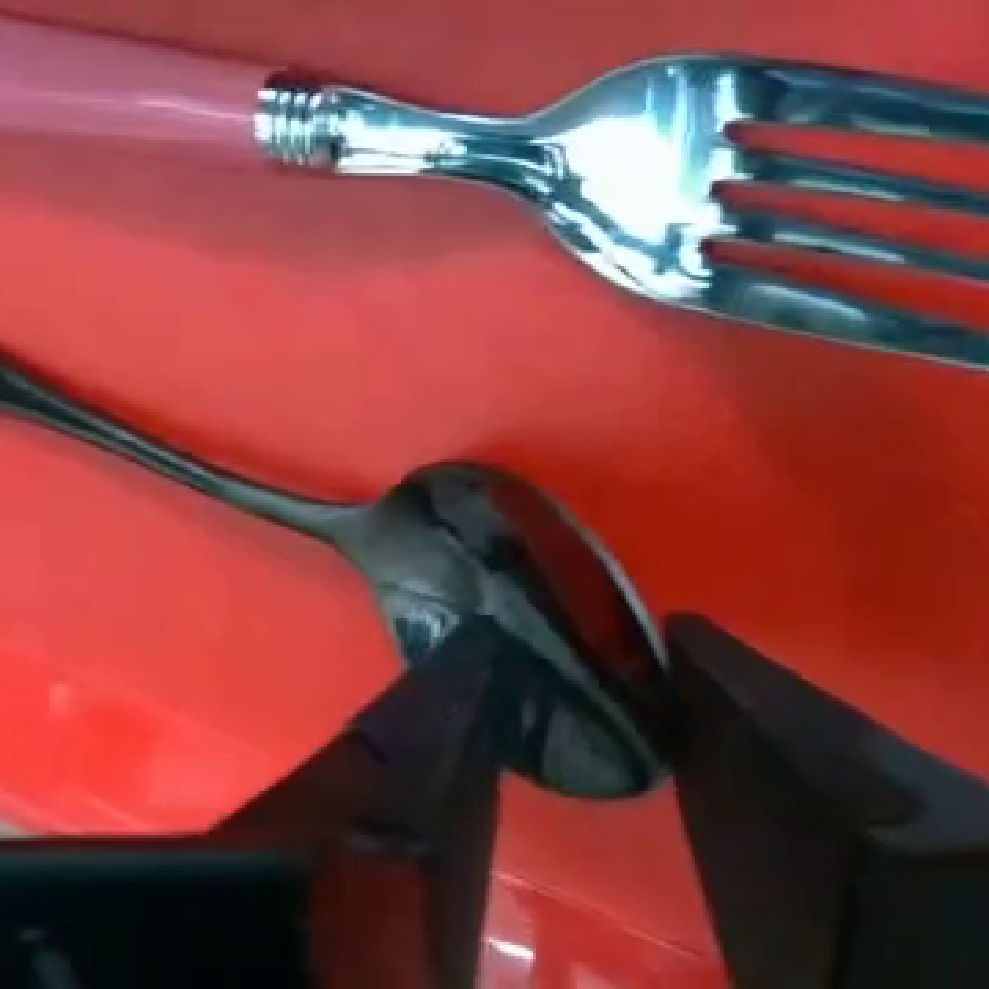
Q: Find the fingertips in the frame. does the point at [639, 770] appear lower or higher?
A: Lower.
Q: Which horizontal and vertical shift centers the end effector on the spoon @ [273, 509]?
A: 4.8 cm to the left and 0.3 cm up.
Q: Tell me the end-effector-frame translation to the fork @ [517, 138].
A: 0.9 cm to the left, 5.8 cm up and 2.3 cm forward.
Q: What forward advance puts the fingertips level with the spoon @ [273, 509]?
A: 3.9 cm.
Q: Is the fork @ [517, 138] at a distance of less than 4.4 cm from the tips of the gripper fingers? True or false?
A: False.
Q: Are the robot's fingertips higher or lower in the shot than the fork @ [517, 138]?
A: Lower.
